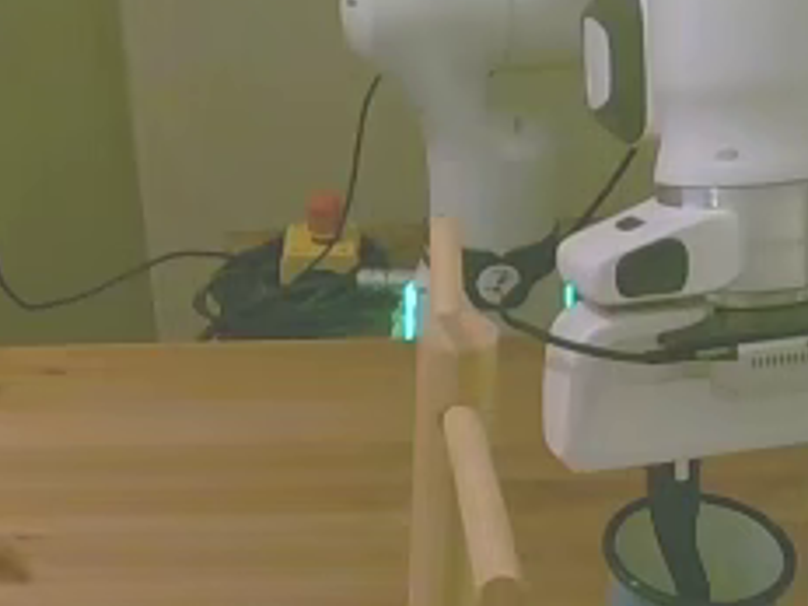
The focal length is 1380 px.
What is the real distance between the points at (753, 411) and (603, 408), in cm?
7.0
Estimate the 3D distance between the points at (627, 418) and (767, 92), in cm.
15.1
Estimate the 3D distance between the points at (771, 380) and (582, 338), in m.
0.09
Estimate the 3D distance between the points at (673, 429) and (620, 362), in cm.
4.0
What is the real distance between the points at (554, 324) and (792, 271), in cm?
10.5
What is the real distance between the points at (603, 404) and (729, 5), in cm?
17.6
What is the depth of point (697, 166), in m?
0.58
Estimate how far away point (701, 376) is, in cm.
62.0
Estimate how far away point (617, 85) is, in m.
0.63
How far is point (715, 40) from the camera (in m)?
0.56
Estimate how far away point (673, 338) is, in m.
0.61
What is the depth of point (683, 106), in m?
0.58
